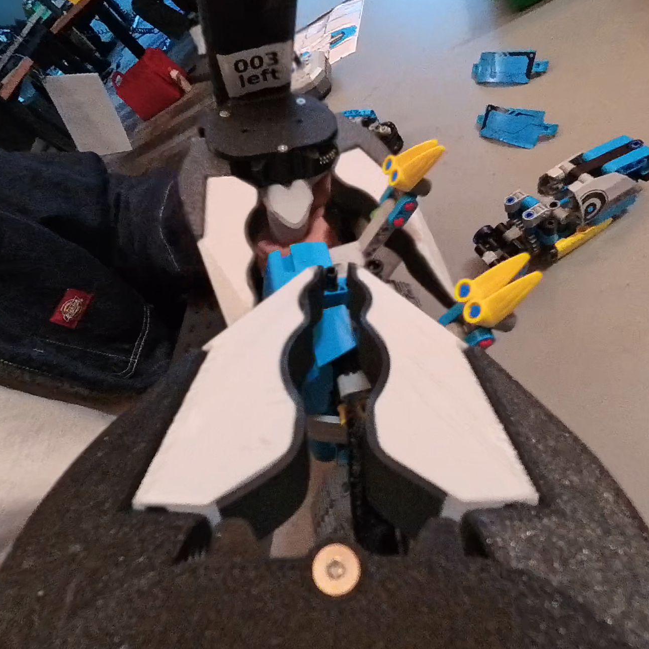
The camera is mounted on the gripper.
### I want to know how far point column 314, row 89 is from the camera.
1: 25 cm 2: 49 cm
2

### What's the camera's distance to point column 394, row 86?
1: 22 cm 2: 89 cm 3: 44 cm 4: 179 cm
3

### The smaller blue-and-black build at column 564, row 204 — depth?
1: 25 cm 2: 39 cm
1

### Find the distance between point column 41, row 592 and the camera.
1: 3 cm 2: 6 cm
2

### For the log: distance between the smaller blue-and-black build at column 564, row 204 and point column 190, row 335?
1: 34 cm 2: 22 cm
1

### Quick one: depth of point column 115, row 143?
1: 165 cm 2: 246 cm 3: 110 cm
2

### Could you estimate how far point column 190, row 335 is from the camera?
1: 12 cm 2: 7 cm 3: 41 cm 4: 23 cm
3

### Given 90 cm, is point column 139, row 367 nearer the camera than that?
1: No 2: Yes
2

